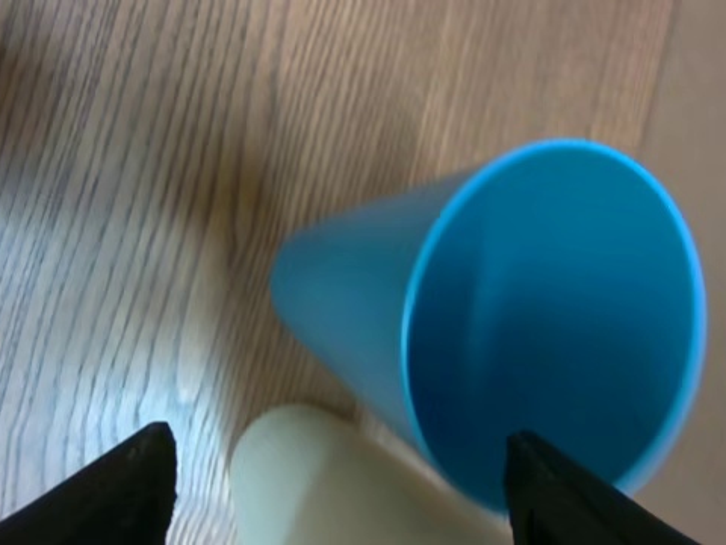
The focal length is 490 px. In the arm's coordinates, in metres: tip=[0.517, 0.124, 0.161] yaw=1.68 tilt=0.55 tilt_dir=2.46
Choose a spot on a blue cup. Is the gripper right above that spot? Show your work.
Blue cup: pixel (492, 297)
Where the gripper would land: (209, 316)
Gap right in the picture ≈ 0.093 m
Gap up in the picture ≈ 0.017 m
Picture right, in the arm's axes = (cos(yaw), sin(yaw)) = (cos(1.68), sin(1.68)) = (-0.109, 0.994)
Picture up, in the arm's axes = (-sin(yaw), cos(yaw)) = (-0.994, -0.109)
Move = gap right · picture right + gap up · picture up = 0.093 · (-0.109, 0.994) + 0.017 · (-0.994, -0.109) = (-0.027, 0.091) m
Target = tip + move = (0.517, 0.124) + (-0.027, 0.091) = (0.490, 0.215) m
Length of the move = √((-0.027)² + 0.091²) = 0.095 m
Lined up (within 0.02 m)? 0.095 ≥ 0.02, so no
